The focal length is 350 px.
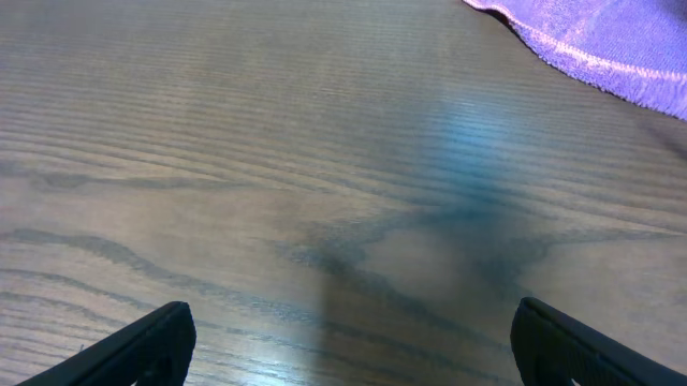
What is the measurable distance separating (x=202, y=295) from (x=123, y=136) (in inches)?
5.34

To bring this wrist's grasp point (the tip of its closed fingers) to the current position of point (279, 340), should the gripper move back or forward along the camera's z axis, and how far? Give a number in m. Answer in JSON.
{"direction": "forward", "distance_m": 0.092}

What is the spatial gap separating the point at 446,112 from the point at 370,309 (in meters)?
0.137

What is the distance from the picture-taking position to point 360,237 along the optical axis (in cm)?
20.5

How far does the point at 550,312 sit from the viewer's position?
0.077m

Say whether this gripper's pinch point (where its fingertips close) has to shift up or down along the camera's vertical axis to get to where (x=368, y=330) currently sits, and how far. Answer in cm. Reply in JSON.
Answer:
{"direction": "down", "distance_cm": 3.9}

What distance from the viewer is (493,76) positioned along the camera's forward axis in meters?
0.242

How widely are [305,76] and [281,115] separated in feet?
0.120

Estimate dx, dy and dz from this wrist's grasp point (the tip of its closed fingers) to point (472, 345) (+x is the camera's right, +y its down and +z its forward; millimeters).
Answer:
(66, 44, 82)

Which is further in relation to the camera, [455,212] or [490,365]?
[455,212]

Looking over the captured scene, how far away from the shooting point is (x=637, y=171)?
20.6cm

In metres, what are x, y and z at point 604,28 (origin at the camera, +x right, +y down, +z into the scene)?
(0.187, -0.120, 0.249)

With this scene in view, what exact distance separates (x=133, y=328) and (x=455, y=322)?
154mm

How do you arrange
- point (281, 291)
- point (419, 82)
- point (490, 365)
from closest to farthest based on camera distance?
point (490, 365), point (281, 291), point (419, 82)

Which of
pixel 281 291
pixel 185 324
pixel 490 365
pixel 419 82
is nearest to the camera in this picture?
pixel 185 324

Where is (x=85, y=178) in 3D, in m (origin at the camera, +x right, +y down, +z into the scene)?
(-0.180, -0.010, 0.238)

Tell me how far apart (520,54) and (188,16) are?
26.8 centimetres

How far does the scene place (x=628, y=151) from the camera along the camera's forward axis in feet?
0.694

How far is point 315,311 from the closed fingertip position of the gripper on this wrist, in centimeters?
10.2

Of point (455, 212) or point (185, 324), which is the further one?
point (455, 212)

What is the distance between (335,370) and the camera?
179mm

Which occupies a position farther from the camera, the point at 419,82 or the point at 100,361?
the point at 419,82

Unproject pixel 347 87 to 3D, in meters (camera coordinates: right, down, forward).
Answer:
(0.001, -0.076, 0.249)

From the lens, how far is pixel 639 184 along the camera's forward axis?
0.203 meters

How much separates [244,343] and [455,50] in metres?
0.239

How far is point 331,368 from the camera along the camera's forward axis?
0.179 m

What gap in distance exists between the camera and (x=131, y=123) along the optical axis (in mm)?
253
